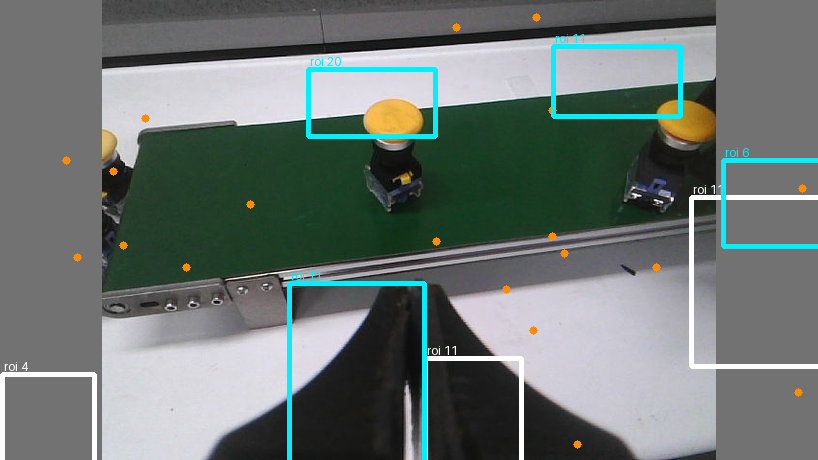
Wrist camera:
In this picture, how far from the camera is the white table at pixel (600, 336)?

about 14.3 in

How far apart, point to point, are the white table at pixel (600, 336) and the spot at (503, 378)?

about 12.7 in

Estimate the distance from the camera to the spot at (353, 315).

about 14.5 in

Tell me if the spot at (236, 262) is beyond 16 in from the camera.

nope

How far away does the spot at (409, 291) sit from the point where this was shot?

about 4.6 in

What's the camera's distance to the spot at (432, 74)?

about 22.1 in

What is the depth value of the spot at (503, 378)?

about 3.0 in

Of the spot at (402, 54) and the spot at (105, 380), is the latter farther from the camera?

nope

